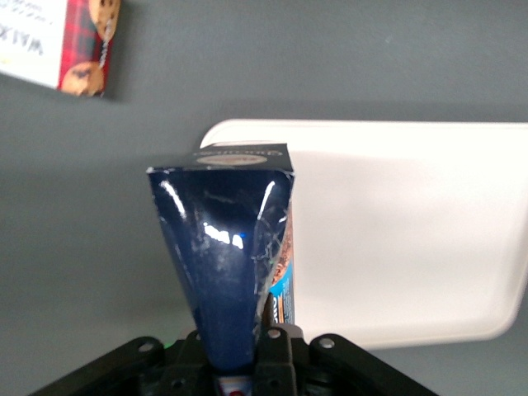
For the arm to point straight at the cookie box at pixel (223,264), its up/down shift in the gripper's own frame is 49 mm up.
